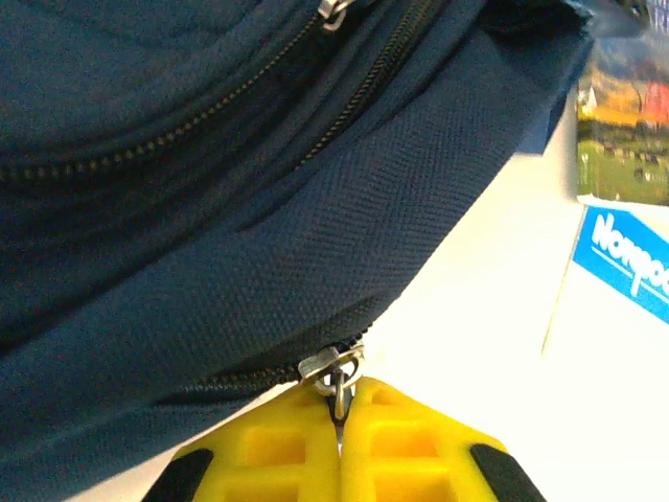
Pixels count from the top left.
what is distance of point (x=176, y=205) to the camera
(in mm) 128 mm, roughly.
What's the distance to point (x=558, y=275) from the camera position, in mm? That's 280 mm.
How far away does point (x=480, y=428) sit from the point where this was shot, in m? Estimated at 0.252 m.
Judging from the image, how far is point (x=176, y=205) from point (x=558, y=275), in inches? I get 10.1 in.
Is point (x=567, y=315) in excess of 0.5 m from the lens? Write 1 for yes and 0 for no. 0
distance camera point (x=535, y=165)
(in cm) Its depth is about 27.2 cm.
